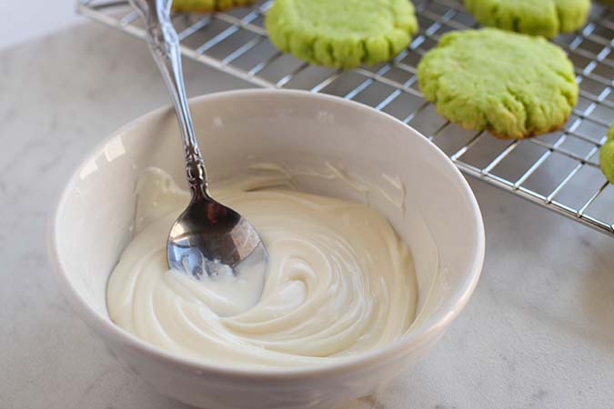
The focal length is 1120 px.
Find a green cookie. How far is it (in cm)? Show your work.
Position in the image: (499, 83)
Endpoints: (417, 66), (576, 95)
Span in pixels = √((576 − 417)² + (95 − 66)²) = 162 px
Physical span ≈ 6.9 cm
Depth = focal length × physical span / span in pixels = 1120 × 6.9 / 162 = 47.7 cm
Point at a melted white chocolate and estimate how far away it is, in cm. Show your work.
Position in the image: (300, 292)
Endpoints: (112, 275), (415, 284)
Span in pixels = √((415 − 112)² + (284 − 275)²) = 303 px
Physical span ≈ 10.6 cm
Depth = focal length × physical span / span in pixels = 1120 × 10.6 / 303 = 39.2 cm
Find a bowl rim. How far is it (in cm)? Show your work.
Position in the image: (272, 372)
Endpoints: (50, 259), (479, 270)
Span in pixels = √((479 − 50)² + (270 − 259)²) = 429 px
Physical span ≈ 12.8 cm
Depth = focal length × physical span / span in pixels = 1120 × 12.8 / 429 = 33.4 cm
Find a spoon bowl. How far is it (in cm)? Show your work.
Position in the image: (214, 241)
Endpoints: (169, 234), (266, 251)
Span in pixels = √((266 − 169)² + (251 − 234)²) = 98 px
Physical span ≈ 3.5 cm
Depth = focal length × physical span / span in pixels = 1120 × 3.5 / 98 = 40.0 cm
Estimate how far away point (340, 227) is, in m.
0.421
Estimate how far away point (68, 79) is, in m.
0.546
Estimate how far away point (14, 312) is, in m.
0.422
